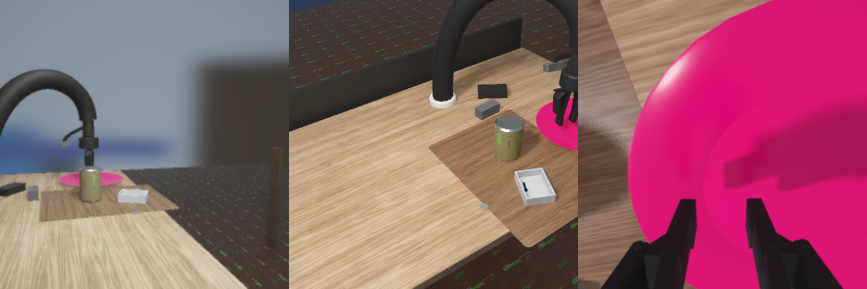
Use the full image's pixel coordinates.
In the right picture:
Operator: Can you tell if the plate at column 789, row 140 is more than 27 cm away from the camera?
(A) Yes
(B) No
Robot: (B)
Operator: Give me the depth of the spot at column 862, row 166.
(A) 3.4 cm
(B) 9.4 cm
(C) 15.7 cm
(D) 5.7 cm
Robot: (C)
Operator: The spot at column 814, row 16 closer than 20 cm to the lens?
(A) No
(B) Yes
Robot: (B)
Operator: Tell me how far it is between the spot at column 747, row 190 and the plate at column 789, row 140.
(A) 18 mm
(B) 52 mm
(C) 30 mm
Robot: (B)
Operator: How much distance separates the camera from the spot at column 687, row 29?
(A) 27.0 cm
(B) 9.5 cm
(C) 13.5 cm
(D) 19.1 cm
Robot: (C)
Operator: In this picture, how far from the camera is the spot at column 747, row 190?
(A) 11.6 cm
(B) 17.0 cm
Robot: (B)
